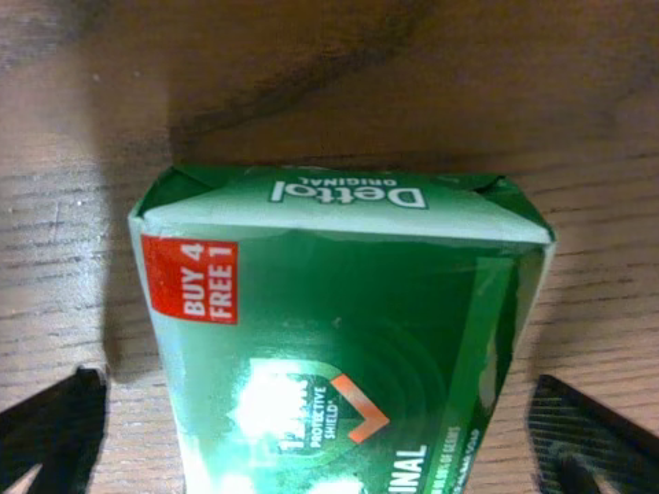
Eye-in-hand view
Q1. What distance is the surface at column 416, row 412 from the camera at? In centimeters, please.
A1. Around 6.5 cm

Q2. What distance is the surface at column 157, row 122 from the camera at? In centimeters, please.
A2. Around 7.1 cm

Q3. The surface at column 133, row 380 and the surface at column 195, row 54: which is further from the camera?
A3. The surface at column 133, row 380

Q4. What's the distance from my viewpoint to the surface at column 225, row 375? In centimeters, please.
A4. Around 6.1 cm

